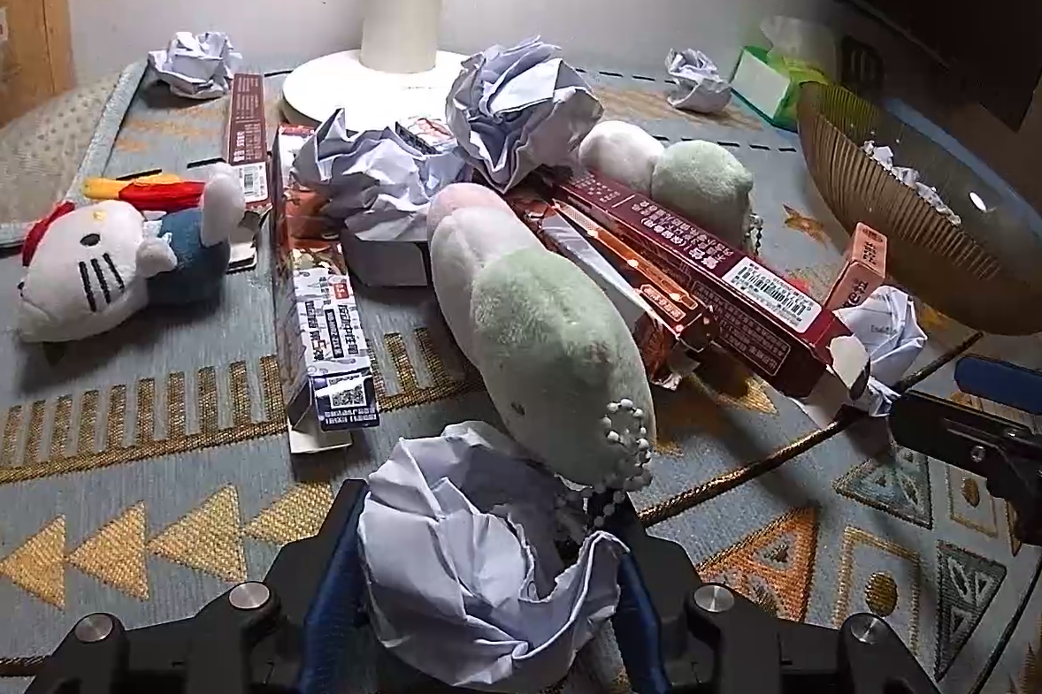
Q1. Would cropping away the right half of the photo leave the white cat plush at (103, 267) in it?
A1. Yes

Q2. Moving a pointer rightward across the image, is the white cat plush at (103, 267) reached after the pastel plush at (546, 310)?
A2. No

